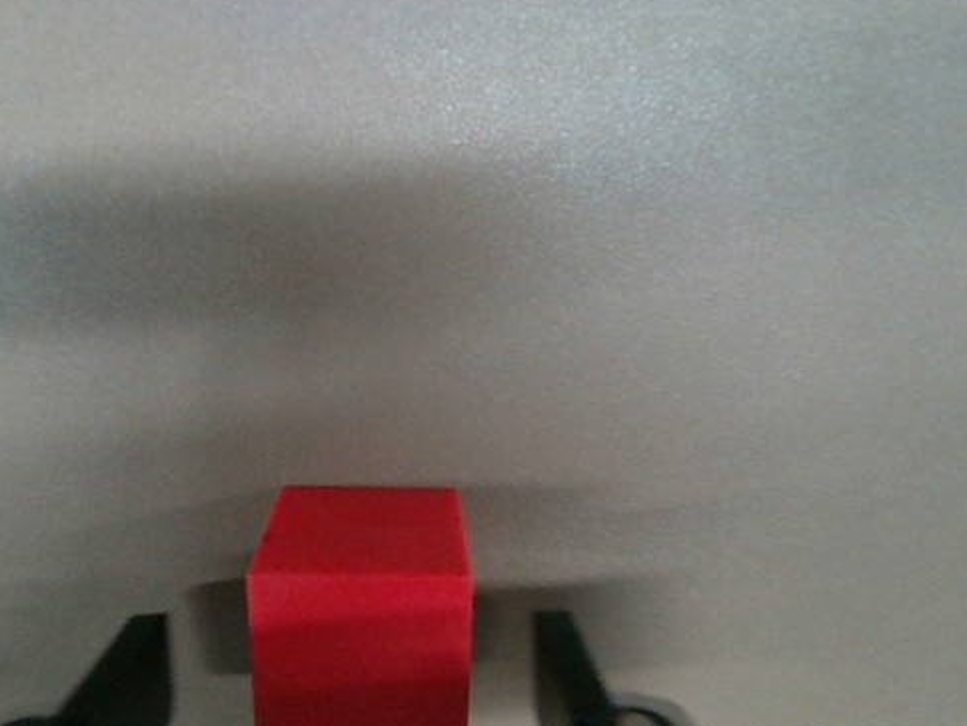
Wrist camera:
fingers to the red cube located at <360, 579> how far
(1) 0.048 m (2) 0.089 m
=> 1
